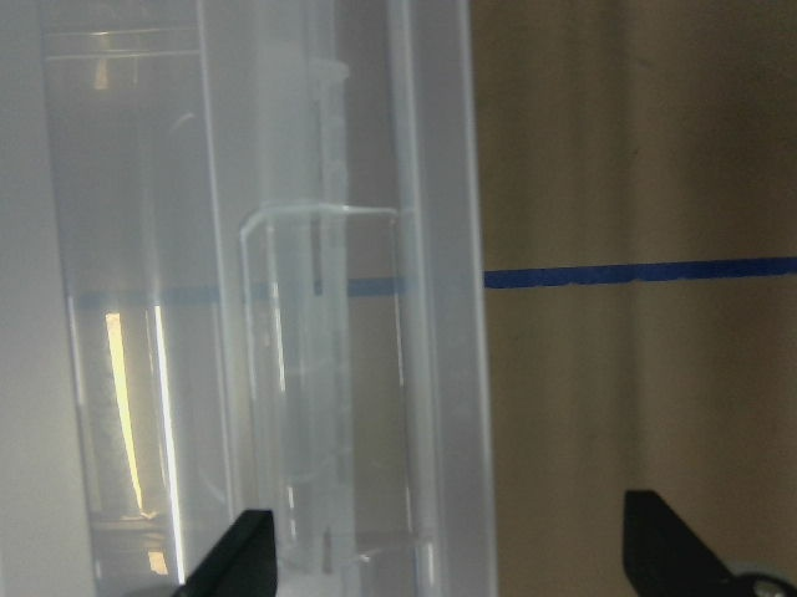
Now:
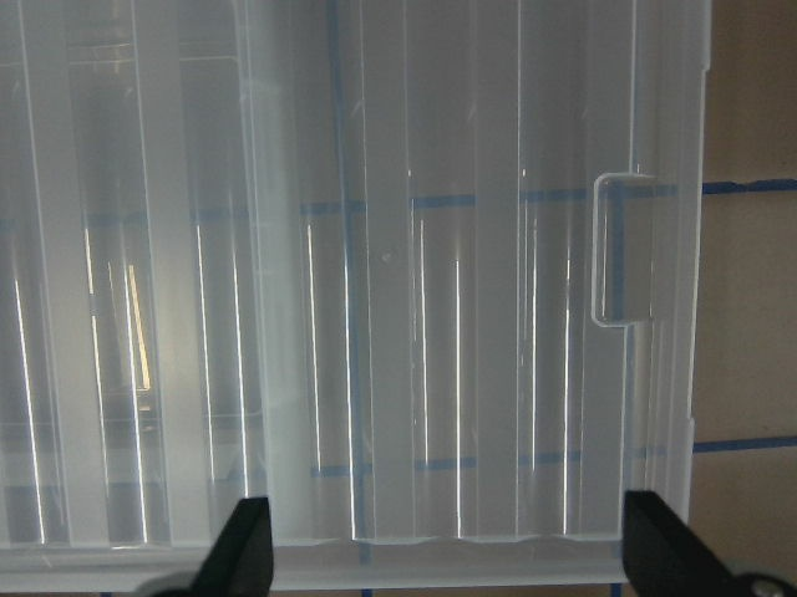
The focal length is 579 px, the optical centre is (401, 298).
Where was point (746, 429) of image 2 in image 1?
out of view
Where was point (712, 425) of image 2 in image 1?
out of view
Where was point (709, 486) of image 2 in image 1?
out of view
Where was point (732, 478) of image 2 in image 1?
out of view
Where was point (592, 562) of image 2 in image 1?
out of view
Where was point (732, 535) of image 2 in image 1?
out of view
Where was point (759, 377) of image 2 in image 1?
out of view
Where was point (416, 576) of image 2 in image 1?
out of view
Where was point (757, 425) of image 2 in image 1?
out of view
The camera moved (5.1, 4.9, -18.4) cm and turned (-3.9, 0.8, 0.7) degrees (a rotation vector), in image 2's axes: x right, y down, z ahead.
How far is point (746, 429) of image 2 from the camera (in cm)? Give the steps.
Match in image 1: out of view, so can't triangulate
Depth by eye ≈ 54.2 cm
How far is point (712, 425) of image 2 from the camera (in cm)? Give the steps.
Match in image 1: out of view, so can't triangulate
Depth by eye ≈ 54.1 cm
